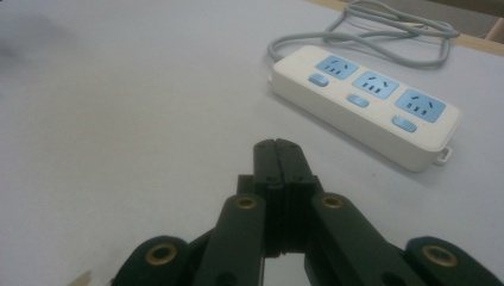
Which horizontal direction in the camera image points from the blue switch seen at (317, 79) toward the power strip: right or left? right
Suppose this picture is shown in a mirrored, selfie-style preview. Does the power strip appear on the left or right side of the blue switch? left
